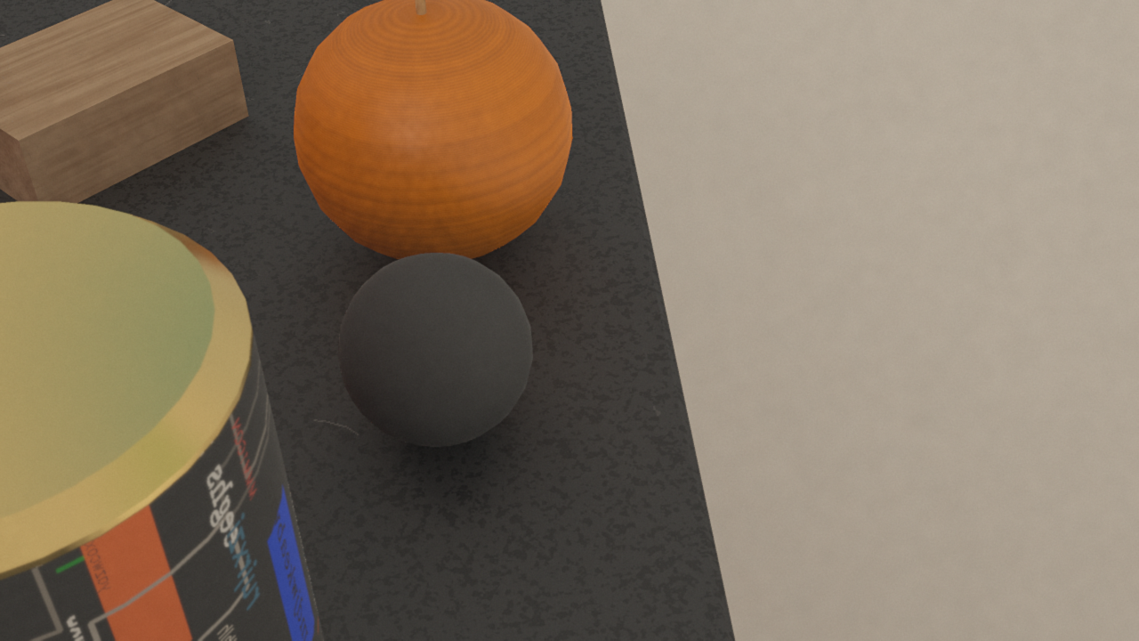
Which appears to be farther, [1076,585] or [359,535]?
[1076,585]

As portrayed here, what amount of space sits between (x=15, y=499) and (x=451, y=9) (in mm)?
211

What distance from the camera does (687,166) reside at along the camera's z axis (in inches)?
64.34

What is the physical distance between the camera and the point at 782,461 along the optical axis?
1.265 meters

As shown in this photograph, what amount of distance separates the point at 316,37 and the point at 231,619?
1.037 ft

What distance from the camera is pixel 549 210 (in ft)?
1.277

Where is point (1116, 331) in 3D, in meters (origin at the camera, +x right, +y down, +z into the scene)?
(0.536, 0.011, 1.387)

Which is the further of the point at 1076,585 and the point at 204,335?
the point at 1076,585

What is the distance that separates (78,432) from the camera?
0.167 meters

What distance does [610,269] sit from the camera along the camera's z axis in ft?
1.207

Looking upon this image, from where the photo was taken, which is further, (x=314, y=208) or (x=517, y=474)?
(x=314, y=208)

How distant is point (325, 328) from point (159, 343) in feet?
0.572

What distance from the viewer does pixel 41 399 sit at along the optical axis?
17.2cm

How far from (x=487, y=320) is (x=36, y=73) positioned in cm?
18.7

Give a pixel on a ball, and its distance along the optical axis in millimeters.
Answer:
[435, 349], 291 millimeters

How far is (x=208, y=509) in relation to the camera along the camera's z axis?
17.5 cm

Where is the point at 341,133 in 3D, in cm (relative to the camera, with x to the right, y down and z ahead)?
(-5.4, -4.4, 33.4)

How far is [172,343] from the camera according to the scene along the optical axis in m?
0.179
